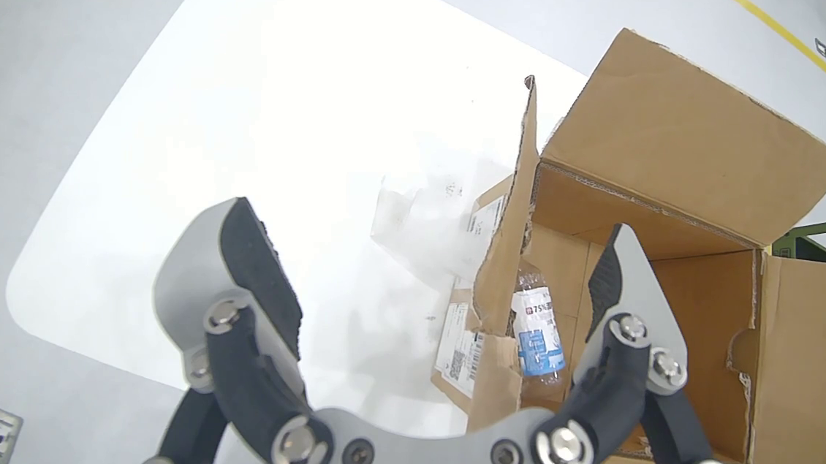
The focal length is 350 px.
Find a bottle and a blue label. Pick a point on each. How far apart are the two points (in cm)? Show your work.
Bottle: pixel (533, 320), depth ≈ 38.7 cm
Blue label: pixel (537, 360), depth ≈ 37.8 cm
Gap in the image plane ≈ 4.2 cm
Depth gap = 38.7 - 37.8 = 0.9 cm
Straight-line distance = √(gap in the image plane² + depth gap²) = √(4.2² + 0.9²) = 4.3 cm
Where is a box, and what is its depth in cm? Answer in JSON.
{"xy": [661, 149], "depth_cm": 31.0}
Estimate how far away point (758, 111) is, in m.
0.28
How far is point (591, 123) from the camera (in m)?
0.30
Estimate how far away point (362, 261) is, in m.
0.41
